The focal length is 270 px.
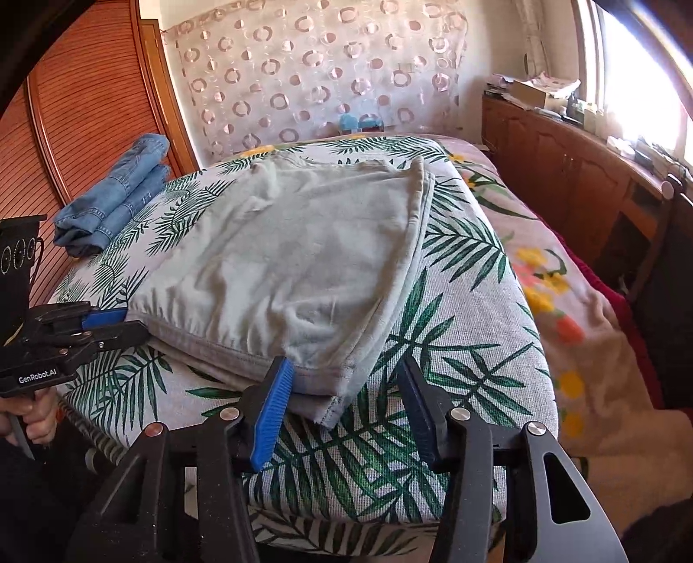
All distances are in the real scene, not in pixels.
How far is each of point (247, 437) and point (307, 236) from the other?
0.156m

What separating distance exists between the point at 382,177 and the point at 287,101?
1968 millimetres

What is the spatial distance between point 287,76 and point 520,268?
1991 mm

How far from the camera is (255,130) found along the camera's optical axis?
5.809ft

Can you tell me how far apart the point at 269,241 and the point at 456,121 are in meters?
2.121

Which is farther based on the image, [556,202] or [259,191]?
[556,202]

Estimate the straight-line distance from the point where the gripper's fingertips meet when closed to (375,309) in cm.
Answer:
3.5

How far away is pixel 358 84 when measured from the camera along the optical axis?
1.514m

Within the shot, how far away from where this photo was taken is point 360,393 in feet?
0.408

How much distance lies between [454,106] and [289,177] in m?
2.004

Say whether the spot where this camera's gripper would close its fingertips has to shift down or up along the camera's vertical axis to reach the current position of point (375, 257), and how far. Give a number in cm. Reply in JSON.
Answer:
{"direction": "up", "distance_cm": 6.2}

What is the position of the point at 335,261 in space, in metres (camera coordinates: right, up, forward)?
(-0.006, 0.023, 0.176)

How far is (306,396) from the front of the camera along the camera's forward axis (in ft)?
0.390

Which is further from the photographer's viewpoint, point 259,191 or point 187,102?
point 187,102

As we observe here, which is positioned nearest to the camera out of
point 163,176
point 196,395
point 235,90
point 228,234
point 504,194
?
point 196,395

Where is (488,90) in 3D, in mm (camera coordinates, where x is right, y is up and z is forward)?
(1057, 1527, 1341)

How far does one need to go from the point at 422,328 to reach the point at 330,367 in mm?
57

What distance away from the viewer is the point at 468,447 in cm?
5.9

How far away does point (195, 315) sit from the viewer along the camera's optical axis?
5.98 inches

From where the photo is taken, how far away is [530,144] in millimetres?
1087

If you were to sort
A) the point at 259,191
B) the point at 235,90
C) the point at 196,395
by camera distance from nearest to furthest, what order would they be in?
the point at 196,395 → the point at 259,191 → the point at 235,90

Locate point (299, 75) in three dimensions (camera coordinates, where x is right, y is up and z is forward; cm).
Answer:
(-33.2, 161.1, 145.2)

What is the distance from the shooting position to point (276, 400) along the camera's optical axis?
9.1cm

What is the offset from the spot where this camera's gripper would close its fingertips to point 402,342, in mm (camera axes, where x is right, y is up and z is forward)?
(29, 12, 10)

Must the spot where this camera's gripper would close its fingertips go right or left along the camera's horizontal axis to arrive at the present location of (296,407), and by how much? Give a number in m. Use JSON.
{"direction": "left", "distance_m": 0.023}

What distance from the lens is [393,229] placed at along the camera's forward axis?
0.639 feet

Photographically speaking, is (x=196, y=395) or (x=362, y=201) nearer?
(x=196, y=395)
